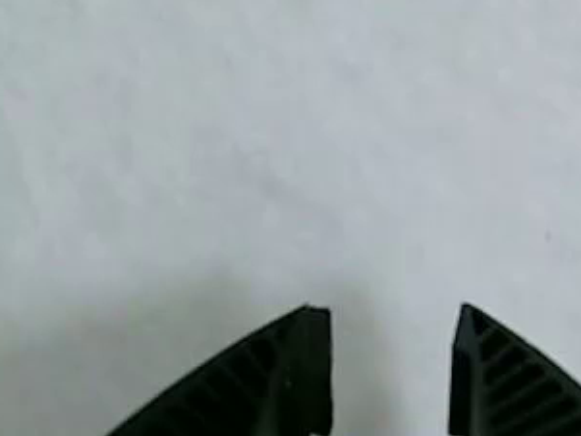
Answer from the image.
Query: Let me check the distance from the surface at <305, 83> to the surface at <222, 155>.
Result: The distance is about 1.9 cm.
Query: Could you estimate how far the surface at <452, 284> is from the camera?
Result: It's 14.3 cm away.
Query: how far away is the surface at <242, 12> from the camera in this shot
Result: The camera is 14.7 cm from the surface at <242, 12>.
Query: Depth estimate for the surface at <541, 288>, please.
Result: Estimated at 14.1 cm.
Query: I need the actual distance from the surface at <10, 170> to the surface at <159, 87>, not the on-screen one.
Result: That's roughly 2.9 cm.
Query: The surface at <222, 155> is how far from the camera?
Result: 14.9 cm, roughly.
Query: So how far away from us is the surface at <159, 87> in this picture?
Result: 14.7 cm or so.
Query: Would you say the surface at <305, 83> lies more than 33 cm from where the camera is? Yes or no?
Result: No.
